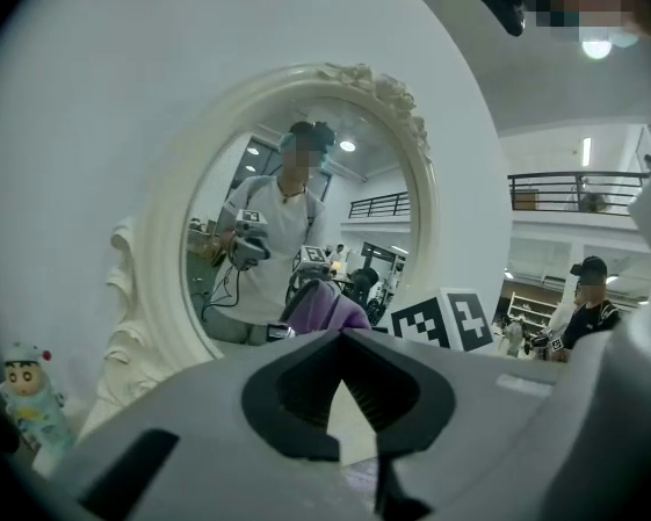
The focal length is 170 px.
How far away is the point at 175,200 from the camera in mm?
168

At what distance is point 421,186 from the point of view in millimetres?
351

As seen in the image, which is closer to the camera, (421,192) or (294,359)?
(294,359)

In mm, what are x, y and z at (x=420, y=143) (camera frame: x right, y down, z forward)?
(207, -254, 302)

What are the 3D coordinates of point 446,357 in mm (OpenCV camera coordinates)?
(55, 46, 66)

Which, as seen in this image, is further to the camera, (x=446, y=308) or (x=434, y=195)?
(x=434, y=195)

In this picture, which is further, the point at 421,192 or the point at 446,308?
the point at 421,192

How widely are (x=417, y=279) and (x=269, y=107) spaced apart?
1.480 ft

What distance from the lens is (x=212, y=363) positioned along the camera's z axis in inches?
2.69

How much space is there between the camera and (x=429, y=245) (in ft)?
1.224

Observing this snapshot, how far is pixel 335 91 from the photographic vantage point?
0.717ft

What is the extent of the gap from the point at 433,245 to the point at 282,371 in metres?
0.419

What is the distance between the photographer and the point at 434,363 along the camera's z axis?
64 millimetres

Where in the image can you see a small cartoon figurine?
[31, 398]

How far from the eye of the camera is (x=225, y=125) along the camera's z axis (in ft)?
0.549

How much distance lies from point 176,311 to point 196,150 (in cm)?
20.3

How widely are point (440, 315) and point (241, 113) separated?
31.3 centimetres

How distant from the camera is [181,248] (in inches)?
7.75
